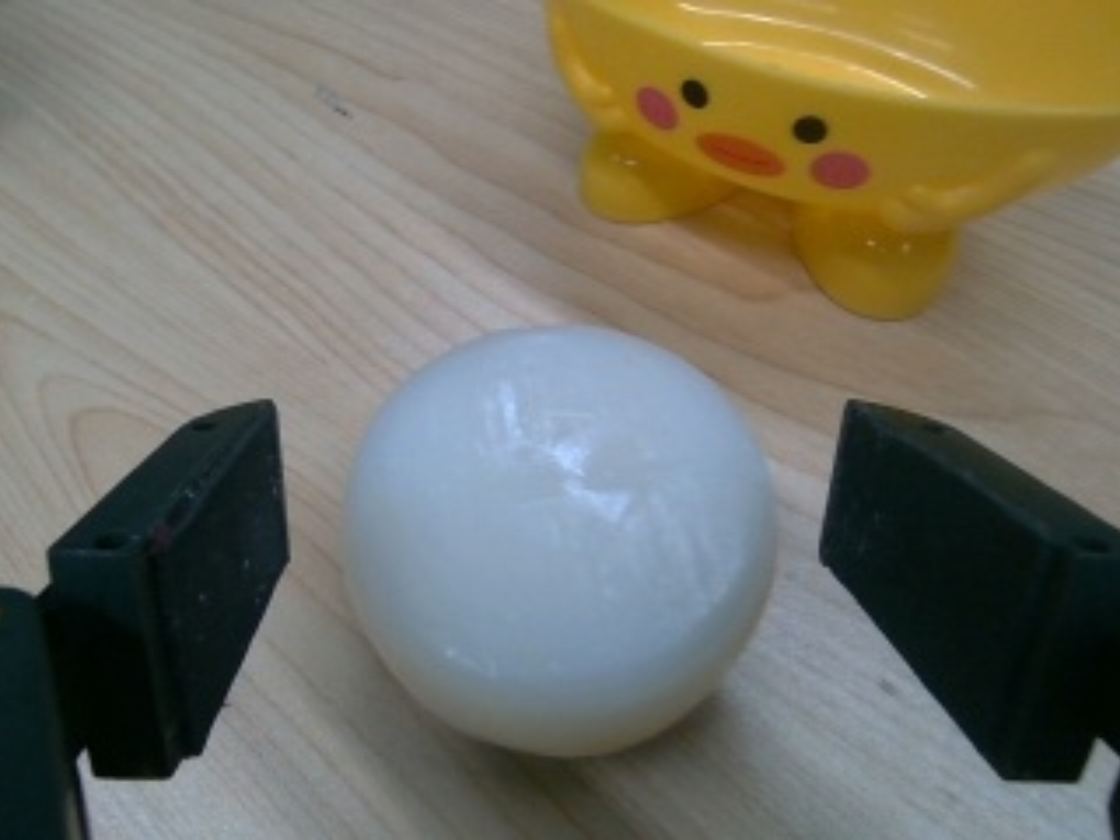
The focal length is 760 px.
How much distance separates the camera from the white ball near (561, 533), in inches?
Depth: 4.1 inches.
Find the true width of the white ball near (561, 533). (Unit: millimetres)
Approximately 60 millimetres.
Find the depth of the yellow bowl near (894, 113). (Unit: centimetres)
Its depth is about 12.1 centimetres.
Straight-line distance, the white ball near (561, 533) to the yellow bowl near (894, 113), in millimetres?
That's roughly 86 millimetres.
